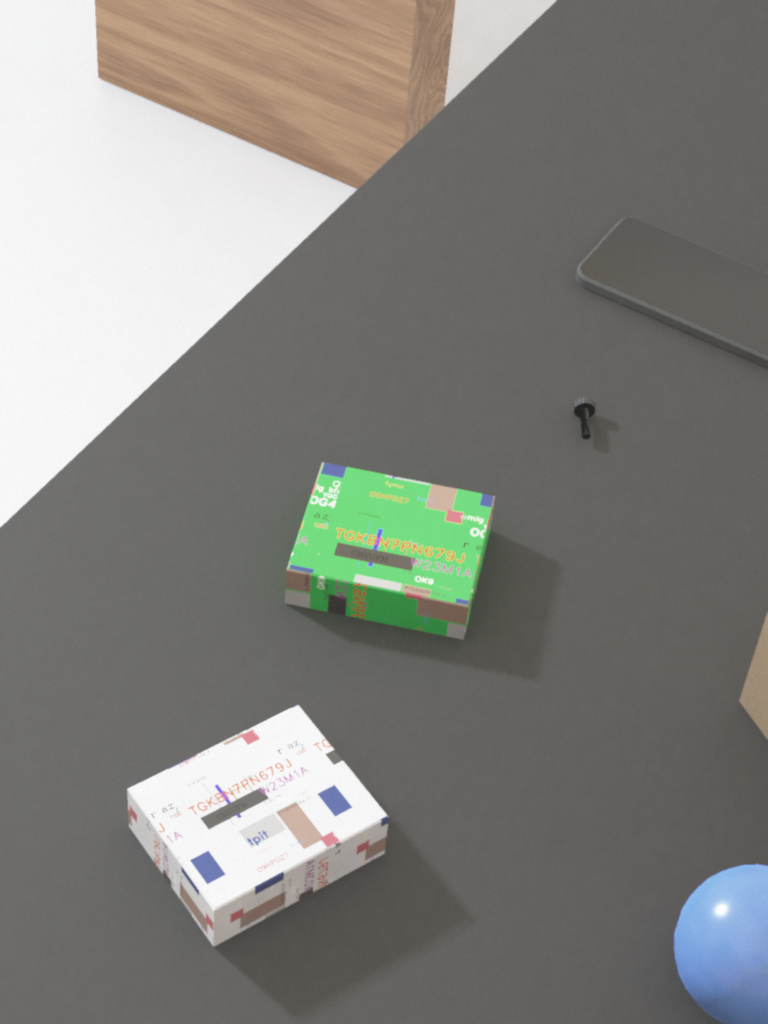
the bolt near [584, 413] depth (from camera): 106.2 cm
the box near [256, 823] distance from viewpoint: 84.2 cm
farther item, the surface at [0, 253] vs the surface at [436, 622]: the surface at [0, 253]
